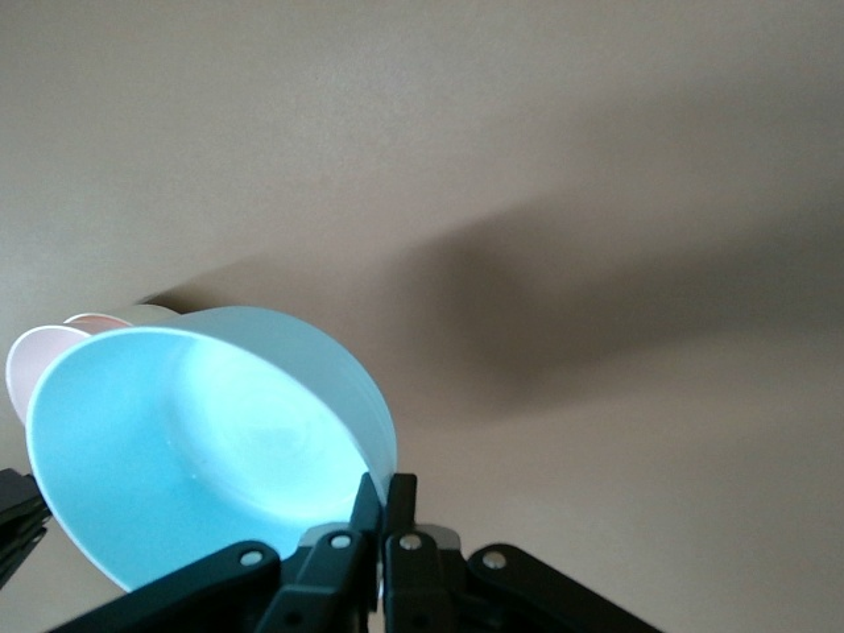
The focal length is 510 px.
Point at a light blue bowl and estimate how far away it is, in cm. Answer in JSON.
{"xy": [194, 434], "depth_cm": 19.5}
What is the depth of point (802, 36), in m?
0.21
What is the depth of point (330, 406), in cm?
13.2
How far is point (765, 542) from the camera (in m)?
0.31
